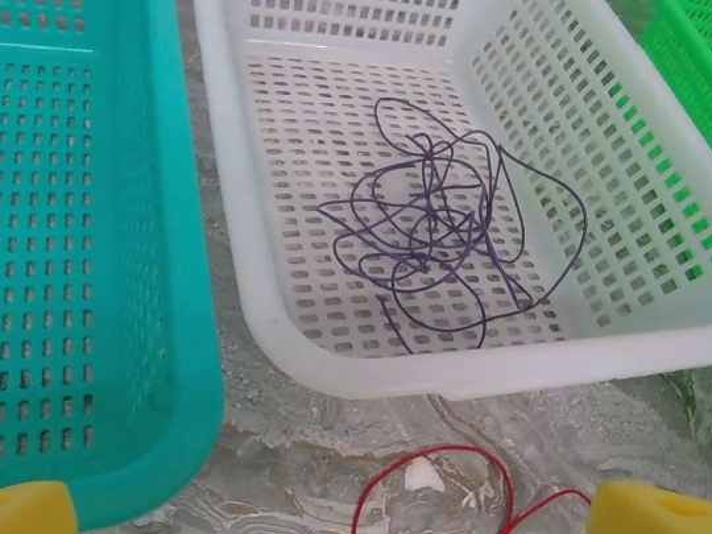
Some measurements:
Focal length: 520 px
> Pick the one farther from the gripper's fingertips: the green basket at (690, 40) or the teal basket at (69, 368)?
green basket
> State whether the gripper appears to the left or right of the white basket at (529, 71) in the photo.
left
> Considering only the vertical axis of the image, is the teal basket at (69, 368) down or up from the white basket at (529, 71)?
down
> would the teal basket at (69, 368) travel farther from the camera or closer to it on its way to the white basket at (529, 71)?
farther
